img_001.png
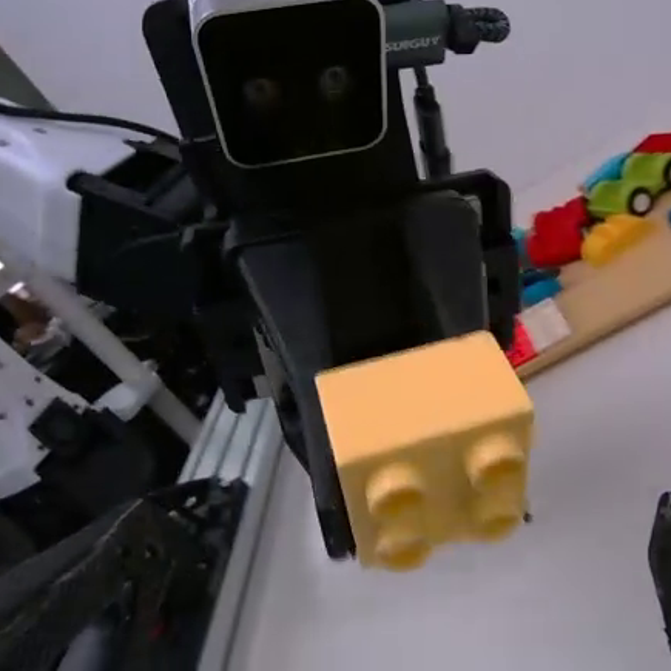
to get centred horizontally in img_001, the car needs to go left.
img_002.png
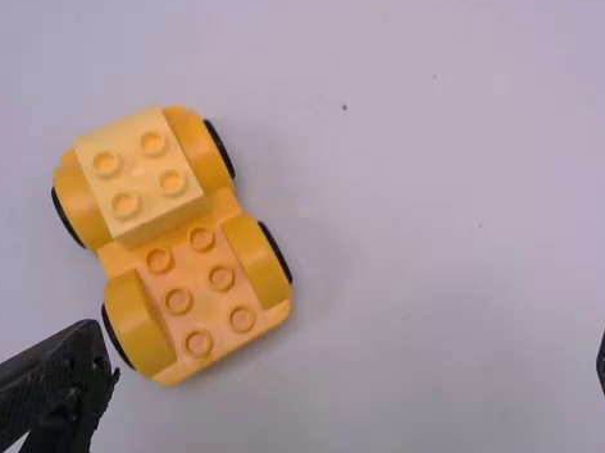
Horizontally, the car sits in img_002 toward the left.
